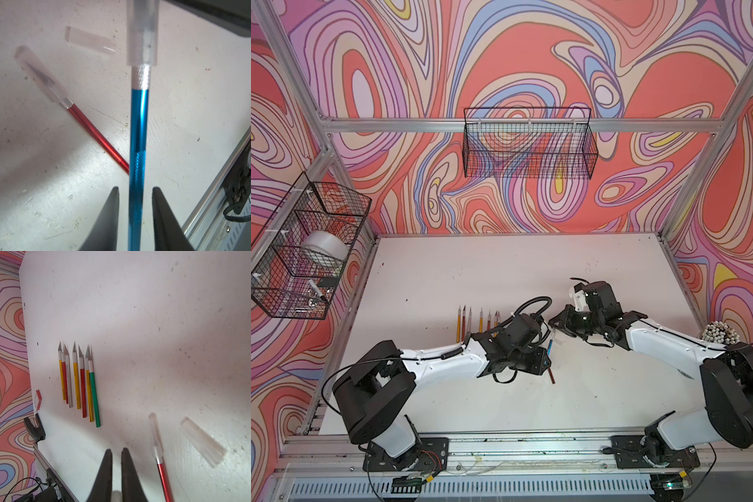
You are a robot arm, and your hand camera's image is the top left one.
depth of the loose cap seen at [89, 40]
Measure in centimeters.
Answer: 14.2 cm
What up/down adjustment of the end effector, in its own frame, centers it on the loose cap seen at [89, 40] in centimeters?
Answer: up by 7.4 cm
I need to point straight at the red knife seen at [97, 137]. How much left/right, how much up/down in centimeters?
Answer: left by 3.5 cm, up by 0.1 cm
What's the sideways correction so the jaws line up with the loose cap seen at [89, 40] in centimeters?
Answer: left by 4.1 cm
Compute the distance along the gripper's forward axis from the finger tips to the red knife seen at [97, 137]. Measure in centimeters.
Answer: 5.4 cm
